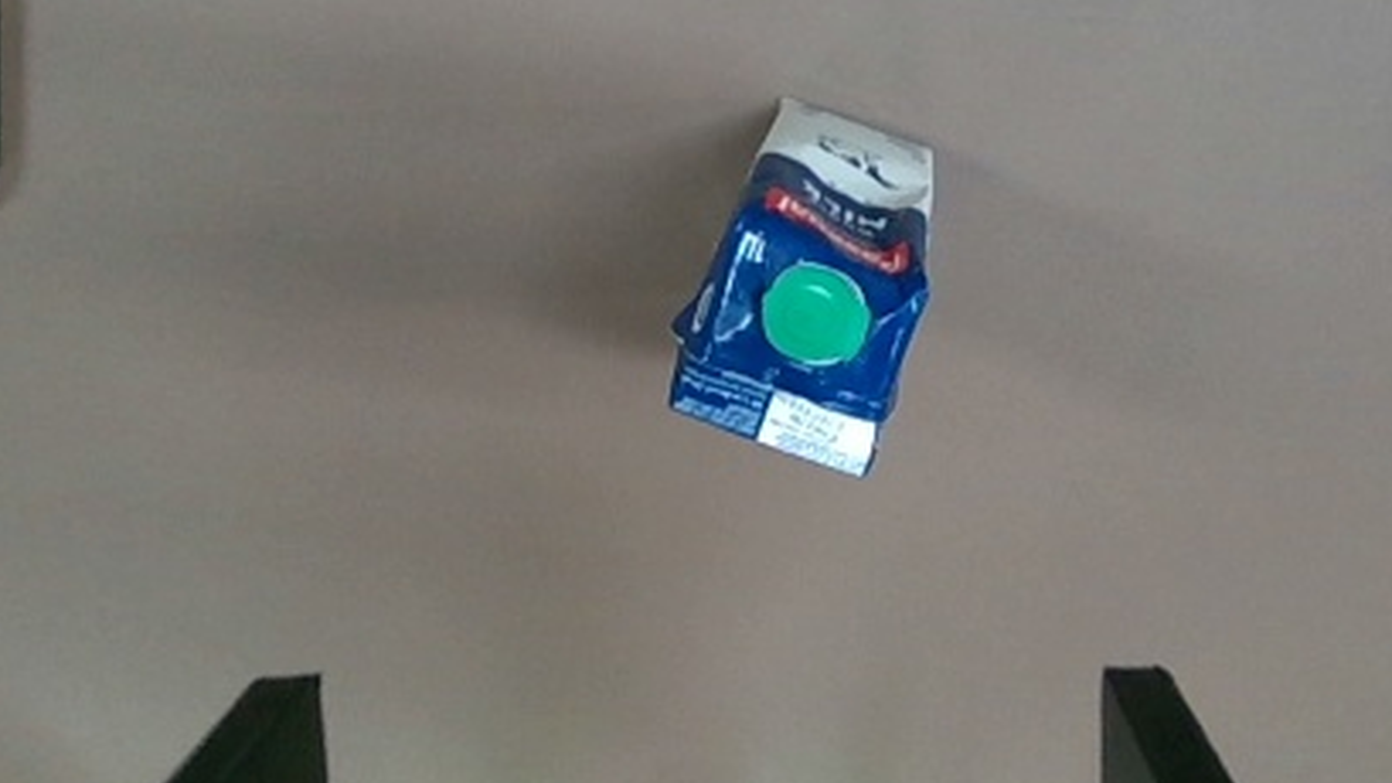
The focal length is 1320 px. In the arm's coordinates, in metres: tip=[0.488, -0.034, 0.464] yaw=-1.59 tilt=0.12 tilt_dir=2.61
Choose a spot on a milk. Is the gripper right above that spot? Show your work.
Milk: at (815, 325)
Where the gripper would land: (821, 150)
Offset right in the picture ≈ 0.002 m
Offset up in the picture ≈ -0.036 m
Picture right, in the arm's axes = (cos(yaw), sin(yaw)) = (cos(-1.59), sin(-1.59)) = (-0.019, -1.000)
Picture up, in the arm's axes = (-sin(yaw), cos(yaw)) = (1.000, -0.019)
Move = offset right × picture right + offset up × picture up = 0.002 × (-0.019, -1.000) + (-0.036) × (1.000, -0.019) = (-0.036, -0.001) m
New position = tip + move = (0.488, -0.034) + (-0.036, -0.001) = (0.452, -0.035) m
Distance to move = √((-0.036)² + (-0.001)²) = 0.036 m
Lined up (within 0.02 m)? 0.036 ≥ 0.02, so no
